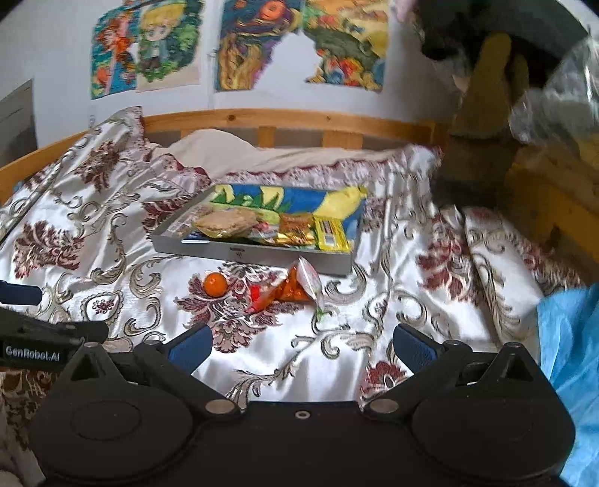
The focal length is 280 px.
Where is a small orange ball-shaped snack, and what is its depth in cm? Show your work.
Location: (214, 284)
Endpoints: (210, 273), (220, 297)
Apparent span = √((220 - 210)² + (297 - 273)²) = 26 px
Real span ≈ 3.6 cm
Depth = focal length × real span / apparent span = 280 × 3.6 / 26 = 38.8 cm
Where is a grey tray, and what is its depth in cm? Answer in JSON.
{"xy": [262, 255], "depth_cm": 40.0}
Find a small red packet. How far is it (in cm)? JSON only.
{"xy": [255, 291], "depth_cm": 38.0}
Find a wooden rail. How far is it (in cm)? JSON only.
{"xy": [300, 120], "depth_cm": 74.2}
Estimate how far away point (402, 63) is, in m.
0.665
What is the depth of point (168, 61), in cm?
68.1
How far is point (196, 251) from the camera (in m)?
0.427
